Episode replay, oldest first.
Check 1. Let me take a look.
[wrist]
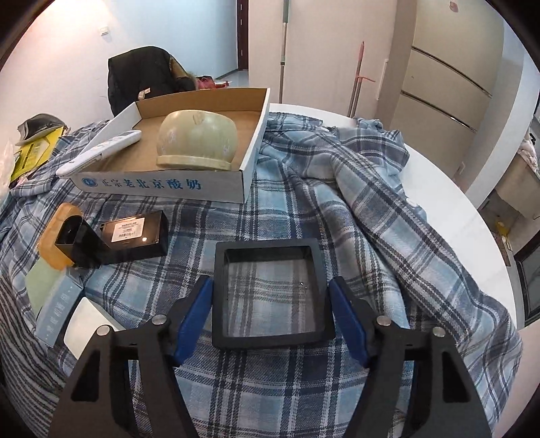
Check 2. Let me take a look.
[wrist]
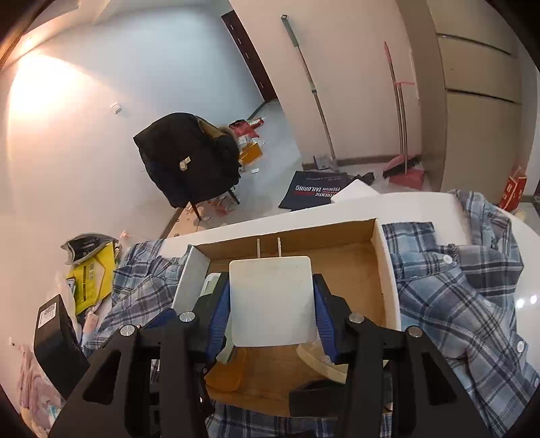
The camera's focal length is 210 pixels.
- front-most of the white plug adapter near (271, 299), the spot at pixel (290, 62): The white plug adapter near (271, 299).
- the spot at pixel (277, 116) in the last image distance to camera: 289 cm.
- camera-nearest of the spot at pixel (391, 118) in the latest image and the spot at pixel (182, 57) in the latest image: The spot at pixel (391, 118) in the latest image.
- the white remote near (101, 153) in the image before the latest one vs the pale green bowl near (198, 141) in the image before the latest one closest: The pale green bowl.
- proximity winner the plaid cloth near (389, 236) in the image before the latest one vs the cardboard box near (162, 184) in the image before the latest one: The plaid cloth.
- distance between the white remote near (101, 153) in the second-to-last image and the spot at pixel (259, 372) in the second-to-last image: 28 cm.
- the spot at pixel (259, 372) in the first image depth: 10 cm.
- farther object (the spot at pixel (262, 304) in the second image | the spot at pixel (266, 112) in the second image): The spot at pixel (266, 112) in the second image.
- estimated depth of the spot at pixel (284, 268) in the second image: 11 cm.
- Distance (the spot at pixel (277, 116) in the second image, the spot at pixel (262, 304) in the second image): 328 cm.
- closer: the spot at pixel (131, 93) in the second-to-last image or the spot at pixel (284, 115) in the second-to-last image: The spot at pixel (284, 115) in the second-to-last image.
